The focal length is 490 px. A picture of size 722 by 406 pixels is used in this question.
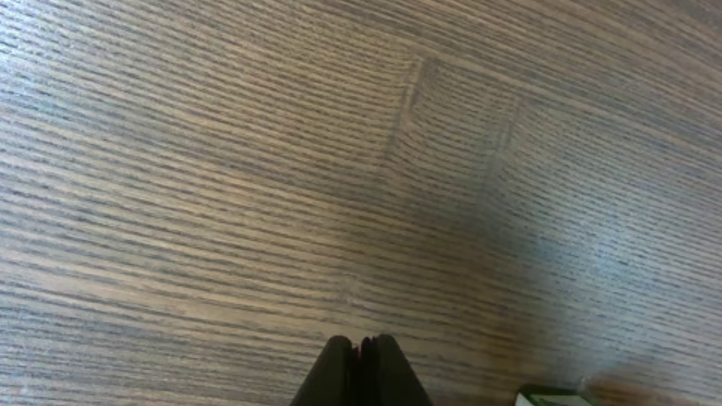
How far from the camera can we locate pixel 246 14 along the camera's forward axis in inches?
5.28

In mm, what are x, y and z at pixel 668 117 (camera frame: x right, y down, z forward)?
(115, -32, 178)

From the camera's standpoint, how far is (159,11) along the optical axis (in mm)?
128

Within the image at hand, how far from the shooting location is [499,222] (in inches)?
6.50

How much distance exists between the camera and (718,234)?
193 mm

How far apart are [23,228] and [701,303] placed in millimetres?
240

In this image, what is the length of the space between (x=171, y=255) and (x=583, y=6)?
155mm

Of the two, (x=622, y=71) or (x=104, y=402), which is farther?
(x=622, y=71)

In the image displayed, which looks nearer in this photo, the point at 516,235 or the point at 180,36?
the point at 180,36

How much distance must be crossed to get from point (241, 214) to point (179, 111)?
34 millimetres

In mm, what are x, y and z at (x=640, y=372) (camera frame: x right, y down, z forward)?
(111, 67, 193)

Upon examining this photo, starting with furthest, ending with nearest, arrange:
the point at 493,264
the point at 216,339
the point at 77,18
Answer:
1. the point at 493,264
2. the point at 216,339
3. the point at 77,18

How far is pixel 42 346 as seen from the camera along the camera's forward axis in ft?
0.43

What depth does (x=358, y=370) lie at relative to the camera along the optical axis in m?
0.09

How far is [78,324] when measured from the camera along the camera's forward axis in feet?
0.44

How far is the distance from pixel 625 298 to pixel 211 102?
0.16 metres

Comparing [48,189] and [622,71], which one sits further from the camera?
[622,71]

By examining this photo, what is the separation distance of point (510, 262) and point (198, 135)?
0.11 meters

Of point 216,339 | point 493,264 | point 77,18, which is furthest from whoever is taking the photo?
point 493,264

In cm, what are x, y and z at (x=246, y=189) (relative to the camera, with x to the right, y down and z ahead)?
(-3.3, -0.4, 14.1)

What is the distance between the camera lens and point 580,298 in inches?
7.05

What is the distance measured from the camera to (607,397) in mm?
190
